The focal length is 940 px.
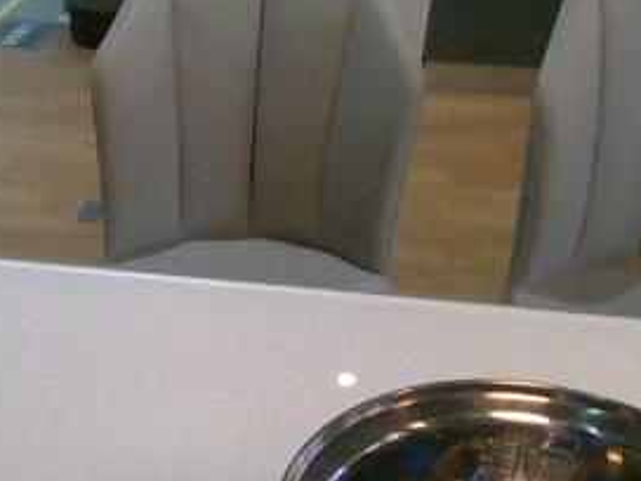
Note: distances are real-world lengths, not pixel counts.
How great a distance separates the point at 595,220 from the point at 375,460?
112.8cm

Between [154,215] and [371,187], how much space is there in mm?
341

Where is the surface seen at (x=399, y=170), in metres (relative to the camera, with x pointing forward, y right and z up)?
(1.421, 0.110, 0.099)

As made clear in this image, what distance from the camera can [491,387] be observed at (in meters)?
0.476

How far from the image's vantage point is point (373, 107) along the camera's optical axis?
1390 mm

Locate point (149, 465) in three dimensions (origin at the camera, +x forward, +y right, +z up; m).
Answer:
(0.625, -0.116, -0.153)

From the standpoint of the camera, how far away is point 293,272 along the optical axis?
146.7 centimetres

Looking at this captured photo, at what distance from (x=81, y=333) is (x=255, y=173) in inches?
30.53

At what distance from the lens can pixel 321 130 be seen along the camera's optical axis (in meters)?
1.450

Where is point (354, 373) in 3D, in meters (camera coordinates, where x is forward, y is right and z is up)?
(0.746, 0.025, -0.105)

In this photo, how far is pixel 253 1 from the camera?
1400 millimetres

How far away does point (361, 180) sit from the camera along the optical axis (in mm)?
1446

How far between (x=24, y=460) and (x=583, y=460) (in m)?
0.360

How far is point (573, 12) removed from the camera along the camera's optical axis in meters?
1.381

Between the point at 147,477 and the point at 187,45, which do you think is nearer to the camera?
the point at 147,477

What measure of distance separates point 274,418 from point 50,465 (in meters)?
0.166

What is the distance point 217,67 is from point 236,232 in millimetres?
280

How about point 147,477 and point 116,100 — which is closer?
point 147,477

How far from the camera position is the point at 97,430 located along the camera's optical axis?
0.655 meters

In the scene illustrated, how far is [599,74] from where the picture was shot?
1410mm
